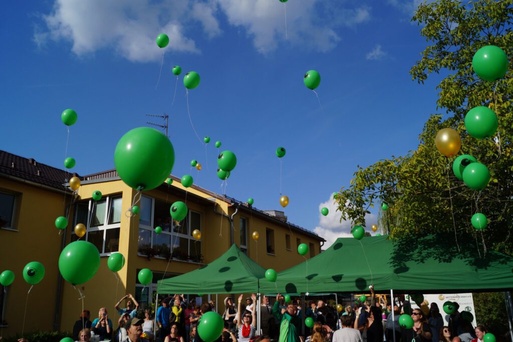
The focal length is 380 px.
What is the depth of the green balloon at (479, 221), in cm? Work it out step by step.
Endpoints: (479, 212), (479, 230)
Real span ≈ 28.1 cm
Span in pixels = 230 - 212 = 18 px
Distance from the camera = focal length · real span / span in pixels = 380 · 28.1 / 18 = 593.2 cm
